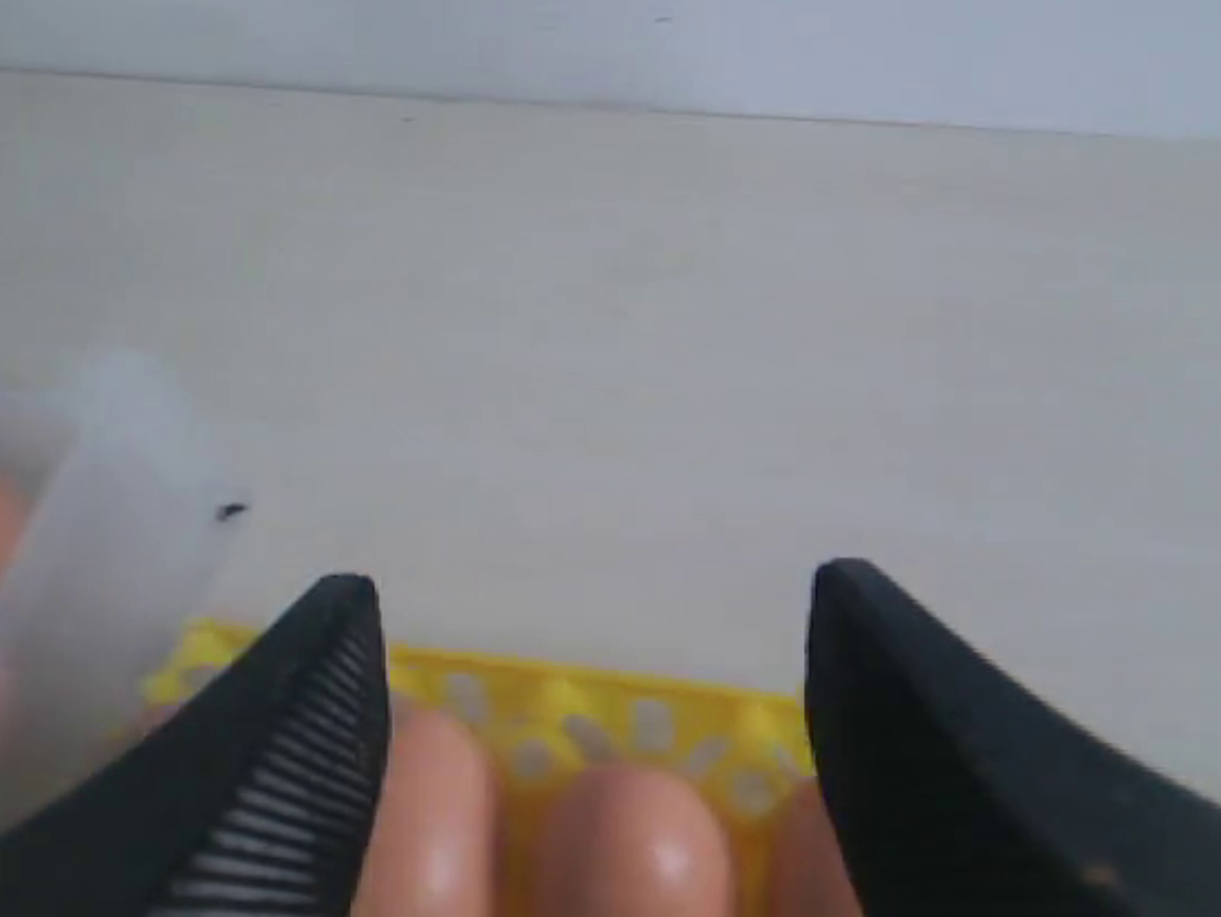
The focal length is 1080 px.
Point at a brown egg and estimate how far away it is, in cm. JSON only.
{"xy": [635, 845], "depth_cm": 20.4}
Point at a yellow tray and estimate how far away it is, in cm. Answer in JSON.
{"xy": [552, 719], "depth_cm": 26.5}
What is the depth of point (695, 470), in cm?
34.0
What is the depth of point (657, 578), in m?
0.32
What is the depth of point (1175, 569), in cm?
31.3
